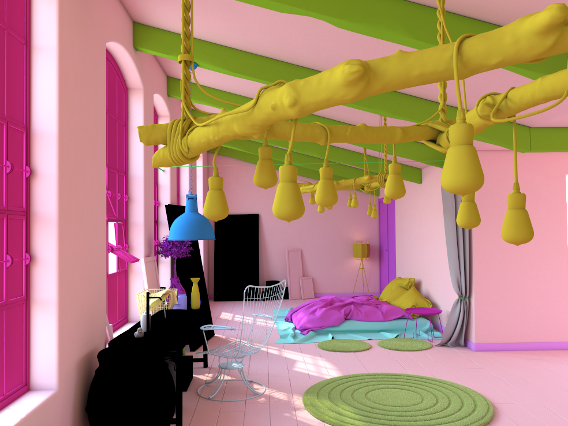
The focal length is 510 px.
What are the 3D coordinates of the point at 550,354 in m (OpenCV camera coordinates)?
(3.77, 1.99, 7.24)

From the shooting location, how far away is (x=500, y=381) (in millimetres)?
5963

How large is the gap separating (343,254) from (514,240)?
466 inches

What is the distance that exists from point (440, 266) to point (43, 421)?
7.03m

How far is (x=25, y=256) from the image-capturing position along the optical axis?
137 inches

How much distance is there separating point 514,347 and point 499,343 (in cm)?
22

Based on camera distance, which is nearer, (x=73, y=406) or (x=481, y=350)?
(x=73, y=406)

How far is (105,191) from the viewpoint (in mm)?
4620

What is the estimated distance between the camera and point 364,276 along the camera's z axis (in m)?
13.5

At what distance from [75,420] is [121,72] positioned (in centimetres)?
383

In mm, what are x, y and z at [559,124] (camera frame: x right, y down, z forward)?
(3054, -981, 5698)

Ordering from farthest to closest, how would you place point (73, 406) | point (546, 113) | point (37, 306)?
point (546, 113) > point (73, 406) > point (37, 306)

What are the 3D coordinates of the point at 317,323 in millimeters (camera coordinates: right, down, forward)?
(568, 1893, 8757)

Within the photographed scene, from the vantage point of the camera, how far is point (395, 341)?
316 inches

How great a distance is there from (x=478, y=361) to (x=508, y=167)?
283cm

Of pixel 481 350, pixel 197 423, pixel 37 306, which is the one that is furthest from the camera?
pixel 481 350

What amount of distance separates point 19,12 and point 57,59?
368 mm

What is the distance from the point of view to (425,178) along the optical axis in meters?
9.63

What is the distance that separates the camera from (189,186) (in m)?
10.0

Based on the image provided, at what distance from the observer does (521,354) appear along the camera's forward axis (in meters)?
7.22

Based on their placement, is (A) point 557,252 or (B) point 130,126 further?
(A) point 557,252

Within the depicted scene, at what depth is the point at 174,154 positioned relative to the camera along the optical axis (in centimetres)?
211

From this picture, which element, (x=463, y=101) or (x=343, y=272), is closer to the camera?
(x=463, y=101)
